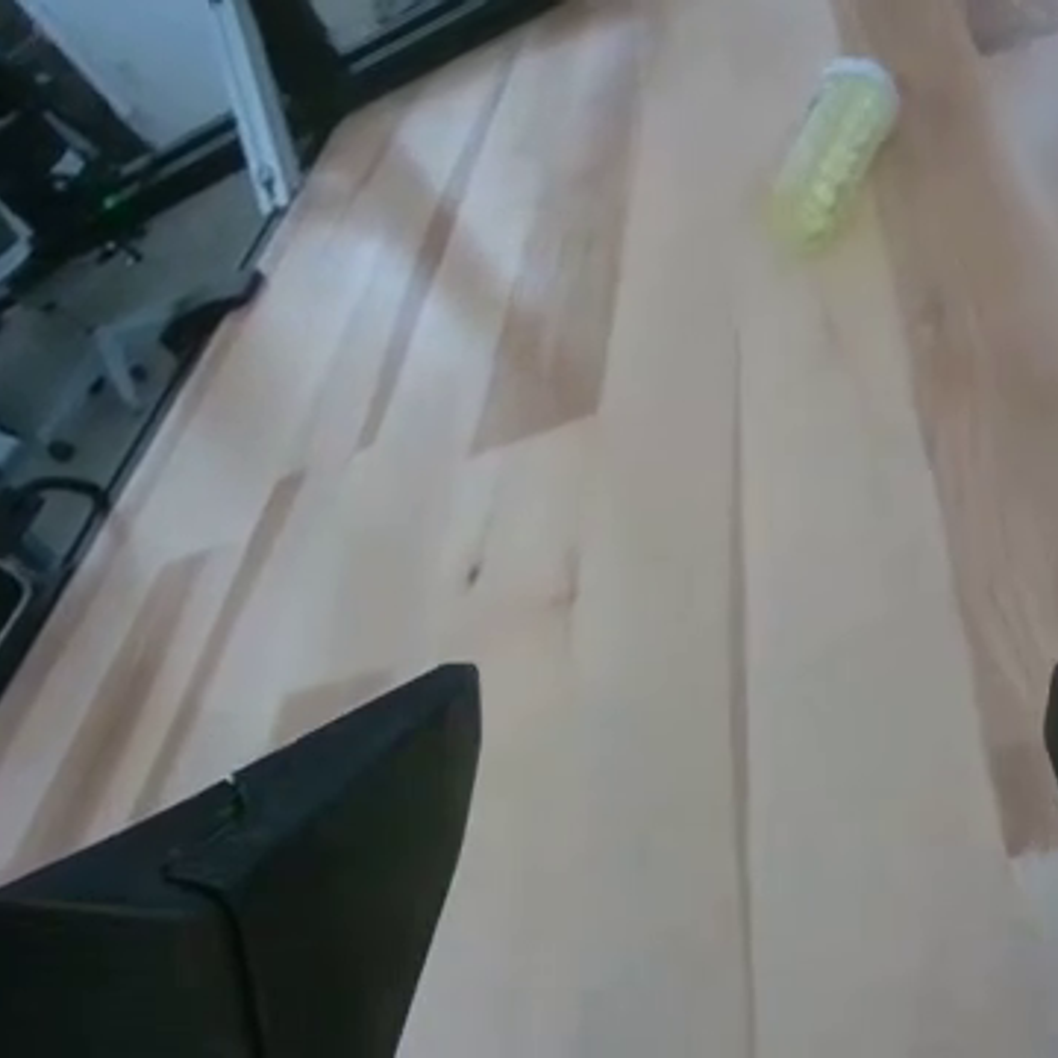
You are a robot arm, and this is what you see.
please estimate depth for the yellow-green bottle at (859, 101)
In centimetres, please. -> Roughly 29.1 centimetres.
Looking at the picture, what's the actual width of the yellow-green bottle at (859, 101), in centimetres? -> I'd estimate 2.3 centimetres.
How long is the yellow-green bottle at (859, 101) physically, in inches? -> 2.4 inches end to end.
